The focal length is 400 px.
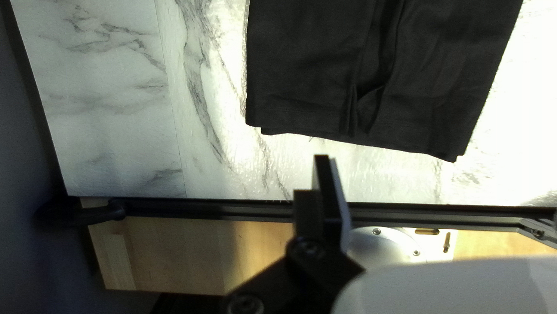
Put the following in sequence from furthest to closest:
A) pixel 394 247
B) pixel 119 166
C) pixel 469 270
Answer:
pixel 119 166 → pixel 394 247 → pixel 469 270

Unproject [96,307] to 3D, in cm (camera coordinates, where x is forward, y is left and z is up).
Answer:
(63.4, 28.6, -23.6)

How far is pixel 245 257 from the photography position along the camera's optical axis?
1.762ft

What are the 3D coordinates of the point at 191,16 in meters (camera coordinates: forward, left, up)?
(0.415, 0.086, 0.139)

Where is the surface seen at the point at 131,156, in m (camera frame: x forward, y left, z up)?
(0.489, 0.175, 0.000)

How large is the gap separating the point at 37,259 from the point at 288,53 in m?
0.403

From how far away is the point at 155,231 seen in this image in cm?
54.0

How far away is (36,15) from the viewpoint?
0.435 m

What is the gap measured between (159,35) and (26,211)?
0.274 m

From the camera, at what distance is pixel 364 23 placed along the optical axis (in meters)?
0.383

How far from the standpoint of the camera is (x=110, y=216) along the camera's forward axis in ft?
1.608

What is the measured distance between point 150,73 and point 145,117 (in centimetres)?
5.1

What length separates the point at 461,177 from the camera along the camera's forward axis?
44.6 cm

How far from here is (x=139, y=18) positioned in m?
0.423

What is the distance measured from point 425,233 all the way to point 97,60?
41.9 centimetres

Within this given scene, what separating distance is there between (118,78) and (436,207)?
0.381 m

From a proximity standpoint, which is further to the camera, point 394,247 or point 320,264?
point 394,247

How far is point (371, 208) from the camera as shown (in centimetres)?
48.0

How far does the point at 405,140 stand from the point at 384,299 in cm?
37.3

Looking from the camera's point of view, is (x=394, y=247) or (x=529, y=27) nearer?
(x=529, y=27)

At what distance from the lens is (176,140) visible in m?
0.473

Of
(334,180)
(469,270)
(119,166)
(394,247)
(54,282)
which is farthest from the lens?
(54,282)
